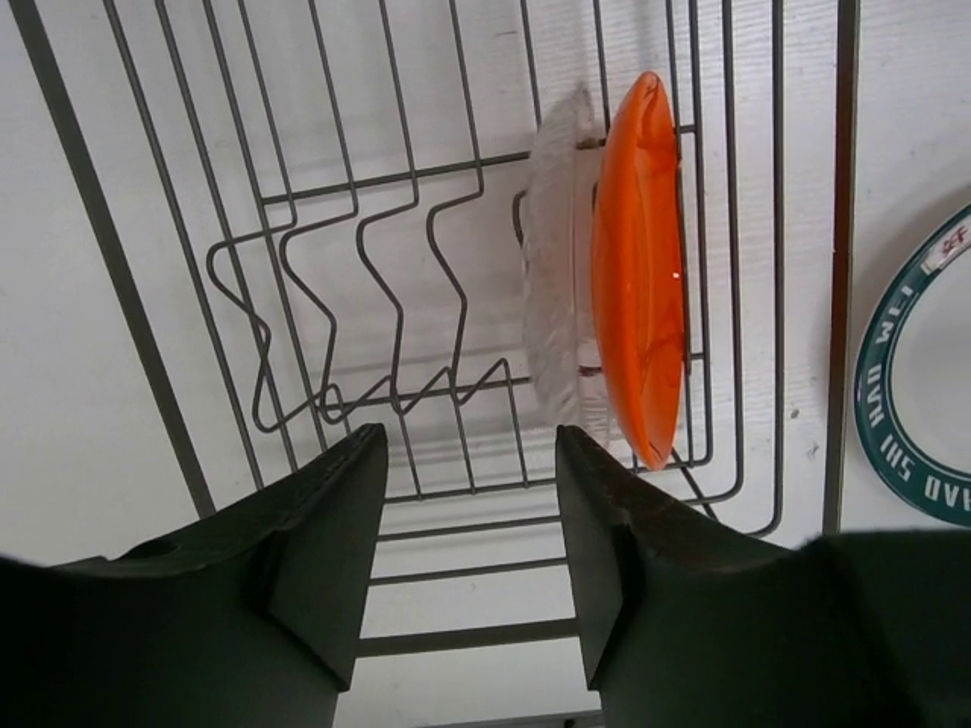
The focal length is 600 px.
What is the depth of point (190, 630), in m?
0.053
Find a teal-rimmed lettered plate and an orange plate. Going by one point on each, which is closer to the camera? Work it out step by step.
Teal-rimmed lettered plate: at (912, 390), depth ~ 32.4 cm
Orange plate: at (639, 304), depth ~ 18.6 cm
Compare the depths: 18.6 < 32.4
Closer to the camera: orange plate
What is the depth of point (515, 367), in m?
0.326
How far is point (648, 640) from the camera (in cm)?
7.3
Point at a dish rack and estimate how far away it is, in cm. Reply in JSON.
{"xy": [284, 163], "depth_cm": 29.7}
